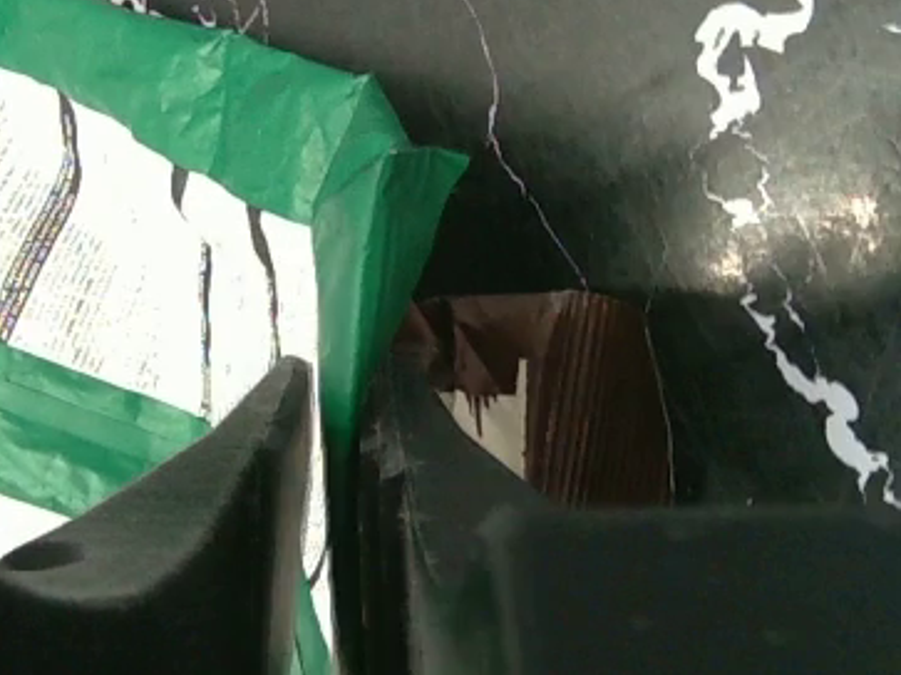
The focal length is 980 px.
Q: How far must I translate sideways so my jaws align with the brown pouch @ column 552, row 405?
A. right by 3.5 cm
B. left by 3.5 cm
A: A
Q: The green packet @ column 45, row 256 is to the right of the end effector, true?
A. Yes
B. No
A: B
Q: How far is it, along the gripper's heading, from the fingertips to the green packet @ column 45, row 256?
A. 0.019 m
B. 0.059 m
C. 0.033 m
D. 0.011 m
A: B
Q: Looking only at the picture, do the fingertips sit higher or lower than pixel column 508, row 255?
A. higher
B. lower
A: B
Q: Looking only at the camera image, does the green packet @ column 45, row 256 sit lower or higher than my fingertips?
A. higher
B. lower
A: A
